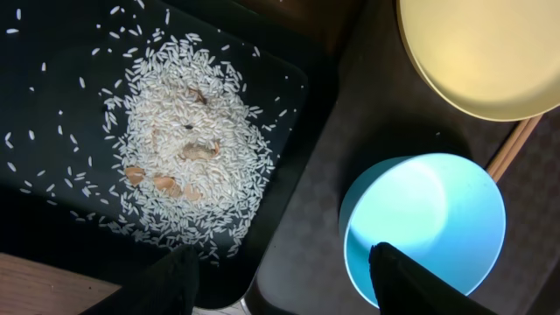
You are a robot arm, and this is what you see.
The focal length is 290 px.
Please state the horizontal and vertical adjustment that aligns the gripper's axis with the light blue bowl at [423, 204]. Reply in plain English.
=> In the gripper's own frame, pointing the fingers straight at the light blue bowl at [423, 204] calls for a shift of 11.9 cm to the right and 6.8 cm down.
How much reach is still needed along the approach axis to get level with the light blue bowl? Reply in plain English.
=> In the gripper's forward direction, the gap from the tips to the light blue bowl measures 12.7 cm.
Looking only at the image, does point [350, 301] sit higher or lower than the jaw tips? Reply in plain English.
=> Point [350, 301] is lower in the image.
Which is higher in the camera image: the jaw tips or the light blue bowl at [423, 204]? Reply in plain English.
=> The light blue bowl at [423, 204] is higher in the camera image.
